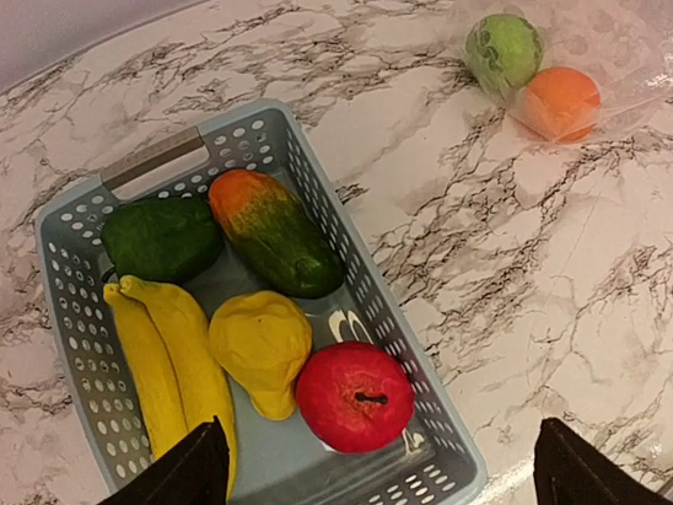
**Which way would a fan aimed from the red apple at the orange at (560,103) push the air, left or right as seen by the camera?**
Right.

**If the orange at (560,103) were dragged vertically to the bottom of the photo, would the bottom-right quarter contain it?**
Yes.

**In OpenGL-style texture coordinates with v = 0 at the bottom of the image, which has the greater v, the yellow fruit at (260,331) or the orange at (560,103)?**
The orange.

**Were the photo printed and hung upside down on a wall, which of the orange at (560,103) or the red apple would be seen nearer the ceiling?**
The red apple.

